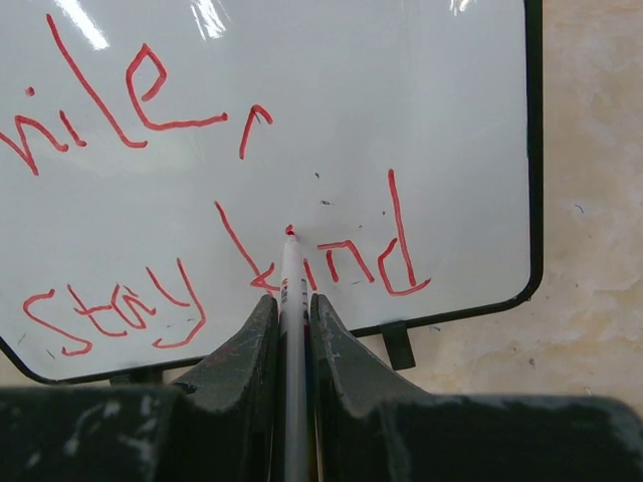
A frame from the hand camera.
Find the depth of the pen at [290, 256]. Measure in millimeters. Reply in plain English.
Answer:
The camera is 180 mm from the pen at [290, 256].
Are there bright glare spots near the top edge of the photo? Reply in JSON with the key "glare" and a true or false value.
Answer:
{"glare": true}
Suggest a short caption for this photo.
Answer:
Gripper writing on a whiteboard
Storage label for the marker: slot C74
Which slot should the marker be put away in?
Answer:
The marker should go in slot C74.
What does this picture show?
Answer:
A black gripper holds a white marker against a whiteboard that has red handwriting on it.
